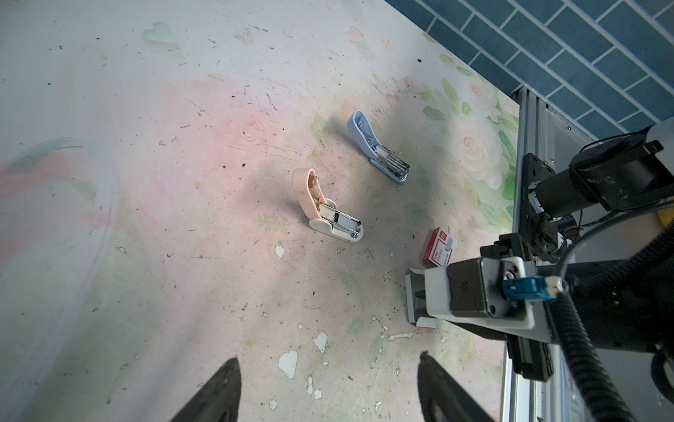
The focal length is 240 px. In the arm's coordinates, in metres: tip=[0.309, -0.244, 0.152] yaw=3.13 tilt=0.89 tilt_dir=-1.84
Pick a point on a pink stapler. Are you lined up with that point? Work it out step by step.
Pink stapler: at (328, 220)
Going straight down, the gripper lands at: (279, 348)
Offset right in the picture ≈ 0.045 m
Offset up in the picture ≈ 0.119 m
Picture right, in the arm's axes = (cos(yaw), sin(yaw)) = (cos(3.13), sin(3.13)) = (-1.000, 0.012)
Picture up, in the arm's axes = (-sin(yaw), cos(yaw)) = (-0.012, -1.000)
Move = offset right × picture right + offset up × picture up = 0.045 × (-1.000, 0.012) + 0.119 × (-0.012, -1.000) = (-0.046, -0.118) m
Goal = tip + move = (0.309, -0.244) + (-0.046, -0.118) = (0.263, -0.362) m
Distance to move = √((-0.046)² + (-0.118)²) = 0.127 m
Lined up (within 0.02 m)? 0.127 ≥ 0.02, so no
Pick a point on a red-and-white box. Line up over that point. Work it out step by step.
Red-and-white box: at (443, 242)
Going straight down, the gripper lands at: (279, 348)
Offset right in the picture ≈ 0.203 m
Offset up in the picture ≈ 0.110 m
Picture right, in the arm's axes = (cos(yaw), sin(yaw)) = (cos(3.13), sin(3.13)) = (-1.000, 0.012)
Picture up, in the arm's axes = (-sin(yaw), cos(yaw)) = (-0.012, -1.000)
Move = offset right × picture right + offset up × picture up = 0.203 × (-1.000, 0.012) + 0.110 × (-0.012, -1.000) = (-0.204, -0.108) m
Goal = tip + move = (0.309, -0.244) + (-0.204, -0.108) = (0.105, -0.352) m
Distance to move = √((-0.204)² + (-0.108)²) = 0.231 m
Lined up before the move (within 0.02 m)? 0.231 ≥ 0.02, so no
